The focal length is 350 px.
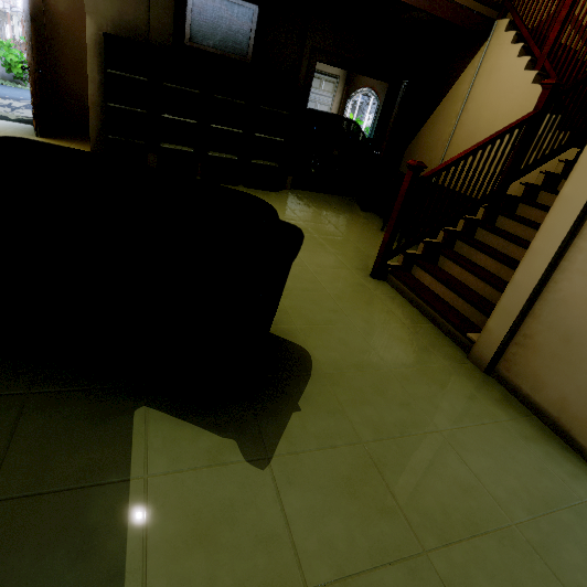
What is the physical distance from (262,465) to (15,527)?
0.86 m

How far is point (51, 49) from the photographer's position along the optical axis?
6.10m

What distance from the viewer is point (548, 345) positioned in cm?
222

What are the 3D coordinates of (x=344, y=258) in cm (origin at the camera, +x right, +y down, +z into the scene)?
(58, -40, 403)

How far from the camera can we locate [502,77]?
4715mm

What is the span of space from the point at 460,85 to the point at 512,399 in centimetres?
498

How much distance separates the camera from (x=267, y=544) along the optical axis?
1279 mm

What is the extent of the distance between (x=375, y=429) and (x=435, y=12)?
5.26m

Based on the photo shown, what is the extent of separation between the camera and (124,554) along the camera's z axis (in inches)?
45.4

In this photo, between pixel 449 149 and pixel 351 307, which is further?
pixel 449 149

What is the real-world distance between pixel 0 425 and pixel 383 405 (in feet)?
5.97

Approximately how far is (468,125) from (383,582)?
5729 mm

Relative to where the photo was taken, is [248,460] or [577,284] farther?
[577,284]

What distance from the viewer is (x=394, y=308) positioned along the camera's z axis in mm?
3194

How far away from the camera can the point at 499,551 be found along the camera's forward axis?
4.78ft

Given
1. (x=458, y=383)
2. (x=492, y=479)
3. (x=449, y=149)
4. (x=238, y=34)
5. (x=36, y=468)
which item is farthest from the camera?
(x=449, y=149)

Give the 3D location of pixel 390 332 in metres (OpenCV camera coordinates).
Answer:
(0.76, 0.31, 2.80)

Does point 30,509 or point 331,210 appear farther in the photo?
point 331,210

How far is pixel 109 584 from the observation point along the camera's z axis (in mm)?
1081

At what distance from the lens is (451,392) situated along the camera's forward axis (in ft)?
7.56

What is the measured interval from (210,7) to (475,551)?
6354 mm

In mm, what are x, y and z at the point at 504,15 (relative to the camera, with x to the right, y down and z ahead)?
(2889, -3797, 4812)

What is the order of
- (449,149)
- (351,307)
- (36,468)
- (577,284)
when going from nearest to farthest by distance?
(36,468) < (577,284) < (351,307) < (449,149)
